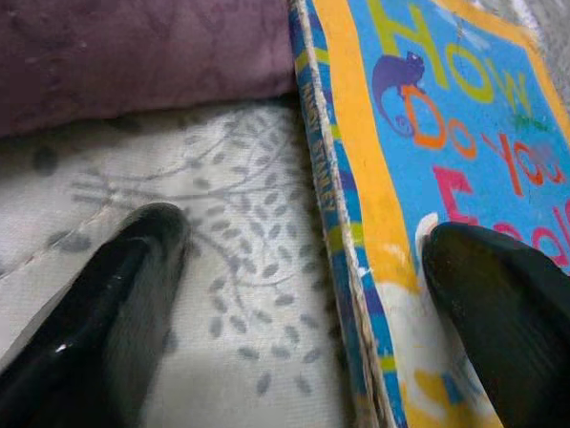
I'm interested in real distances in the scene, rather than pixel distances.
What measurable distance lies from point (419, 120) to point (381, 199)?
4.1 centimetres

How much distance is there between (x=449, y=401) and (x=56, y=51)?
0.368 feet

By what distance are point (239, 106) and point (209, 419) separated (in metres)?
0.089

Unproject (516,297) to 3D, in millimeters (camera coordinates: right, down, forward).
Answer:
(41, 15, 69)

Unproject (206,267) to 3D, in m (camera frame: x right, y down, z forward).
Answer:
(-0.021, 0.014, 0.103)

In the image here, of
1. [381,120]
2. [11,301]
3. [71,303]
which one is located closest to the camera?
[71,303]

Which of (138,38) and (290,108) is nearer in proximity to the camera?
(138,38)

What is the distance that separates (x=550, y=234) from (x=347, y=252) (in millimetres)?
98

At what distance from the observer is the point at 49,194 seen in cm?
9.4

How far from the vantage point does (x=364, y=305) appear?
0.279 feet

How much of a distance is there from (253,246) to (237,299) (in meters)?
0.015

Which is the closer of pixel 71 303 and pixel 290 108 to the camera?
pixel 71 303

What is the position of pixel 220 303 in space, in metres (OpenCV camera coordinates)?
(-0.017, 0.023, 0.100)

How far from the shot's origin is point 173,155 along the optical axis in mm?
112

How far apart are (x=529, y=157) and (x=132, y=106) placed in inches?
5.99

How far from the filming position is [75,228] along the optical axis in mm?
95

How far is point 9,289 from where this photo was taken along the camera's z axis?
84 mm

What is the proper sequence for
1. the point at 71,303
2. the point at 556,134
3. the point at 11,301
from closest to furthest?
the point at 71,303 → the point at 11,301 → the point at 556,134

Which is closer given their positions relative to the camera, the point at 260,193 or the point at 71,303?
the point at 71,303

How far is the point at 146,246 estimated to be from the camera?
0.244 feet

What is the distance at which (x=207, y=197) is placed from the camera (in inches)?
4.38

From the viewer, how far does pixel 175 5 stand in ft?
0.283

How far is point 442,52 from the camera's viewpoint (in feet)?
0.513
